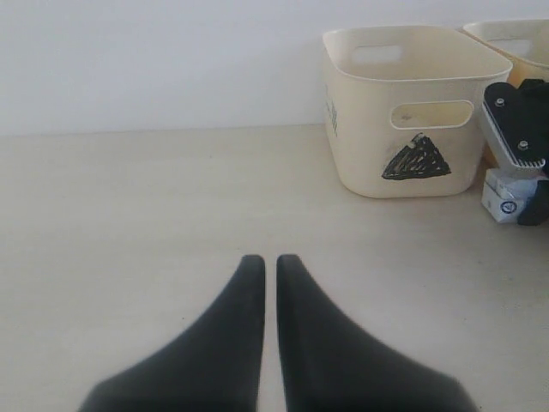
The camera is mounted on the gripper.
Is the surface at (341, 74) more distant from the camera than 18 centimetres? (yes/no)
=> Yes
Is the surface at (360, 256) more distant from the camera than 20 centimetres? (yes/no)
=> Yes
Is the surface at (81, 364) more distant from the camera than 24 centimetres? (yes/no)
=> Yes
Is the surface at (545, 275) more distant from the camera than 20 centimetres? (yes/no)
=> Yes
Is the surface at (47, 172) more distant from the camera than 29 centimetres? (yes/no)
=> Yes
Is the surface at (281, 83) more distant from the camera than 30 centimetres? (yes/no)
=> Yes
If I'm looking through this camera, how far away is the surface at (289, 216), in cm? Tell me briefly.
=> The surface at (289, 216) sits about 46.6 centimetres away.
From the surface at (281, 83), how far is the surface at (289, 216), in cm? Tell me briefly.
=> Approximately 25.9 centimetres.
